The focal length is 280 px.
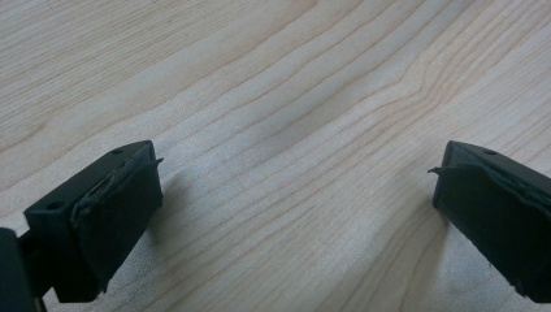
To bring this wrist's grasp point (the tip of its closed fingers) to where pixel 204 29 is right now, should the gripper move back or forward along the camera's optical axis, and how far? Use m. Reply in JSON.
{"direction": "forward", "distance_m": 0.021}

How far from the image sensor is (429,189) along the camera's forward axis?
0.351 ft

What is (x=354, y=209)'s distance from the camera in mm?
104

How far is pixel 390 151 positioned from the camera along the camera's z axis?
0.112 m

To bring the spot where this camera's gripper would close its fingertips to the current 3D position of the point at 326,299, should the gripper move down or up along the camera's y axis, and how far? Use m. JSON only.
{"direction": "down", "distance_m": 0.046}

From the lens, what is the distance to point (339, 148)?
0.112 meters

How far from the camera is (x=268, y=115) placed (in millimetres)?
117

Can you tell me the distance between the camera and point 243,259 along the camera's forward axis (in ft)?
0.319

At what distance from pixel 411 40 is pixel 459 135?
5.0cm

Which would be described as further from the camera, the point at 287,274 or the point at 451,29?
the point at 451,29

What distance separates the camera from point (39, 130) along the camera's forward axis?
0.371 ft

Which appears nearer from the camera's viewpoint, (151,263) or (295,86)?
(151,263)

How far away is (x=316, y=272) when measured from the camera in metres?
0.096

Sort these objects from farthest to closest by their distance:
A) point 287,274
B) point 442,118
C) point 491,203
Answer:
1. point 442,118
2. point 287,274
3. point 491,203

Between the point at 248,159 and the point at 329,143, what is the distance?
33mm

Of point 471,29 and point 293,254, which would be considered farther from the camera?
point 471,29

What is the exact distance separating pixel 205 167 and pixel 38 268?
0.197ft

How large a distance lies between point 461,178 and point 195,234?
8.5 centimetres

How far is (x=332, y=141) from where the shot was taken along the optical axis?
113 millimetres

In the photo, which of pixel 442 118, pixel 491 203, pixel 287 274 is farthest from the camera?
pixel 442 118

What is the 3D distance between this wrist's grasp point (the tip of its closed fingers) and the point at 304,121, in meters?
0.017

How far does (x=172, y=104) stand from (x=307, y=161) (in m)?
0.061

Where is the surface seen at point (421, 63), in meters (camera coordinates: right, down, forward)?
(0.066, -0.042, 0.127)

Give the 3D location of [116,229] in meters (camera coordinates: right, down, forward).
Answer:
(-0.038, 0.017, 0.066)

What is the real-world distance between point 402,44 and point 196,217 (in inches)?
4.67

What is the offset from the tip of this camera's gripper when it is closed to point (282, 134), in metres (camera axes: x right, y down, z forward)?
(-0.007, -0.011, 0.002)

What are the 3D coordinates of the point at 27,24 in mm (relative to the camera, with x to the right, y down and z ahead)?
(-117, -62, 132)
